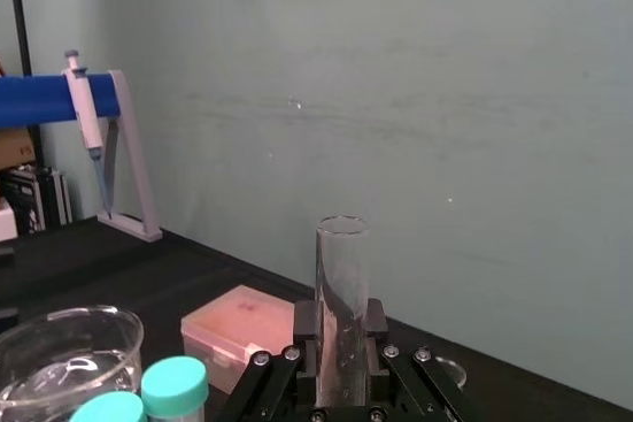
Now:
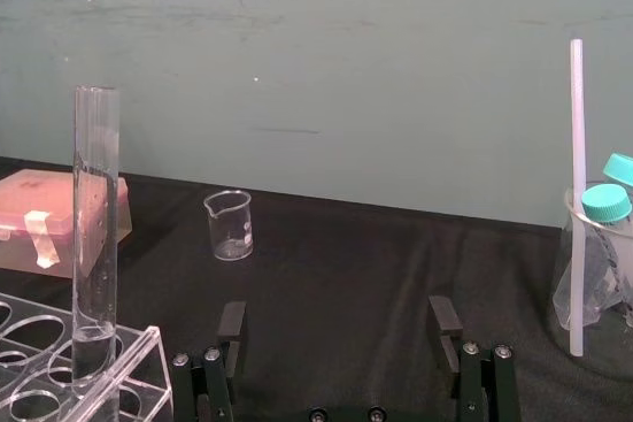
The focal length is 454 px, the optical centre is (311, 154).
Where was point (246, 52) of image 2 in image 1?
[444, 171]
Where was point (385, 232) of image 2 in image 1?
out of view
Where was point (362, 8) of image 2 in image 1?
[585, 142]
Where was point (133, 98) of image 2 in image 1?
[324, 199]
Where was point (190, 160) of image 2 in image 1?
[369, 267]
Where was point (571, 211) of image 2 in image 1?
out of view
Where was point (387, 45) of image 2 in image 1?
[615, 184]
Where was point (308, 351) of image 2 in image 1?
out of view
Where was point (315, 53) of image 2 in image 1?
[522, 182]
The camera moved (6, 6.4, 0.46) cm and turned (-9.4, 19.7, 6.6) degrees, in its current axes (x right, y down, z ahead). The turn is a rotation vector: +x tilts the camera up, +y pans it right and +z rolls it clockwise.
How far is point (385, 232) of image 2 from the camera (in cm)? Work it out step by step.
In image 1: out of view, so can't triangulate
Depth by eye ≈ 42.1 cm
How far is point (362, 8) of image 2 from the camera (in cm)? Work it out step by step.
In image 1: (585, 142)
Lens distortion: small
Without the rotation = (585, 142) rotated by (9.4, -19.7, -6.6) degrees = (399, 52)
Disparity in y = 52 - 8 = 44 px
Pixels from centre = 52 - 154 = -102 px
Depth = (focal length · move down - pixels from centre · move ahead) / disparity = (454 · 6.4 - (-102) · 0.46) / 44 = (2905.6 - (-46.92)) / 44 = 2952.52 / 44 = 67.1 cm
